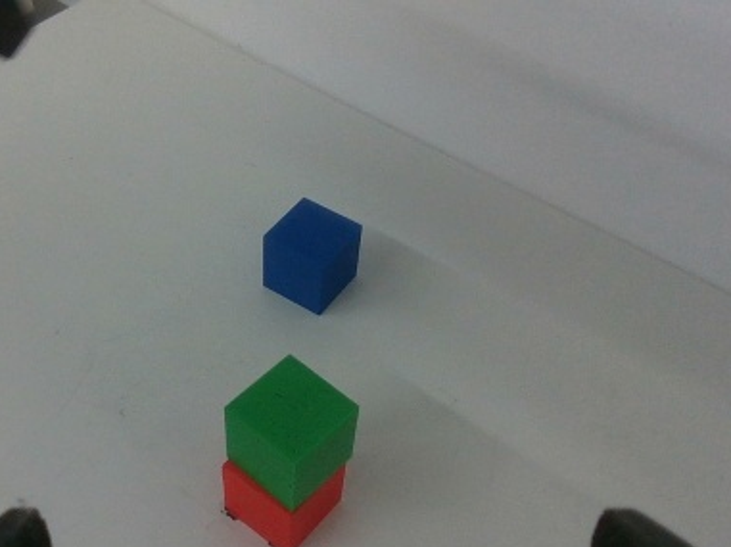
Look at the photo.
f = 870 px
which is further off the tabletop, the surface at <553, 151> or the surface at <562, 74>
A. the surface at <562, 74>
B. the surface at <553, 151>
A
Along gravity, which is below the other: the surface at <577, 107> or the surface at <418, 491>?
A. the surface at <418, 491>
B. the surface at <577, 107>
A
